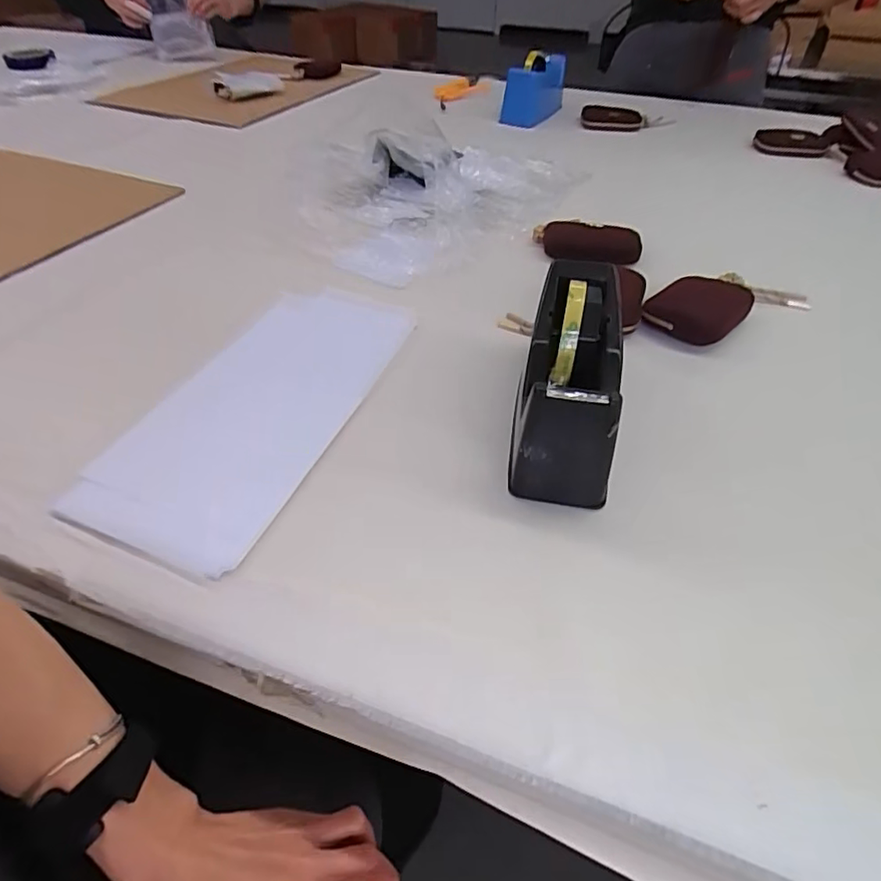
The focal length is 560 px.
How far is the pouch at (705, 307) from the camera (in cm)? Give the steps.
Edge pixels: (642, 308), (752, 308)
Actual size ≈ 11.4 cm
Apparent size = 752 - 642 = 110 px
Distance = focal length * actual size / apparent size = 560 * 11.4 / 110 = 58.0 cm
